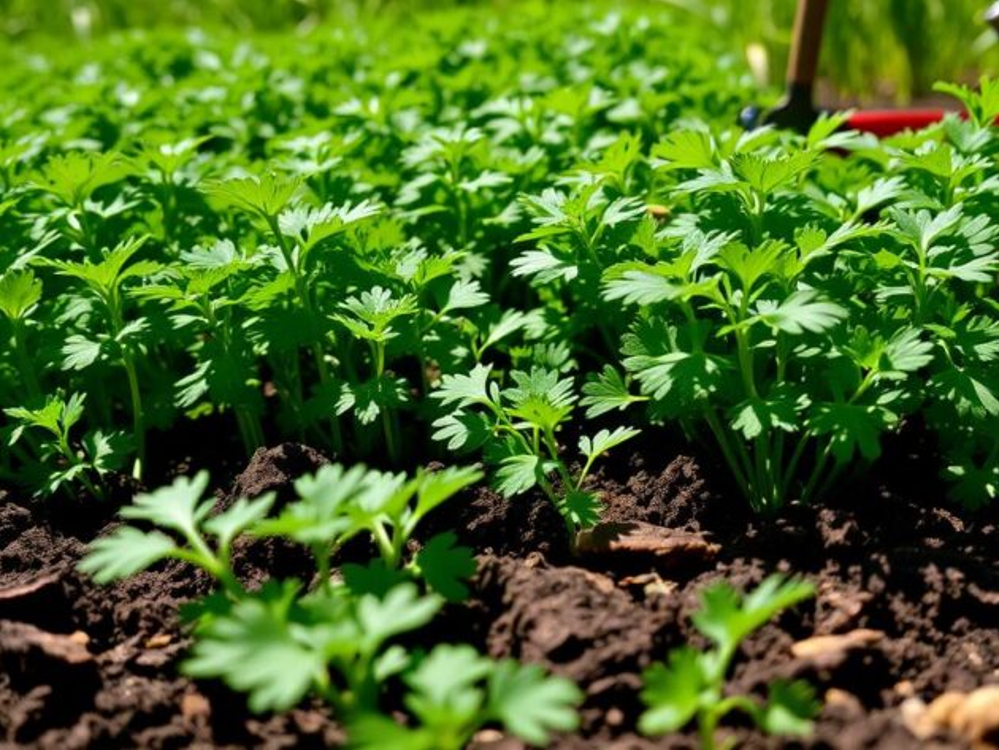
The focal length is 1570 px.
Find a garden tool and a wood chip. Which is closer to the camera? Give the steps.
Garden tool: at (804, 35), depth ≈ 89.0 cm
Wood chip: at (646, 543), depth ≈ 58.8 cm
Depths: 58.8 < 89.0
Answer: wood chip
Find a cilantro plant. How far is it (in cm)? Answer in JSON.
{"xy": [909, 302], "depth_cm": 62.4}
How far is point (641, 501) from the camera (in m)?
0.627
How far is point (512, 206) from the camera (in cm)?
73.5
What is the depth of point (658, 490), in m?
0.626
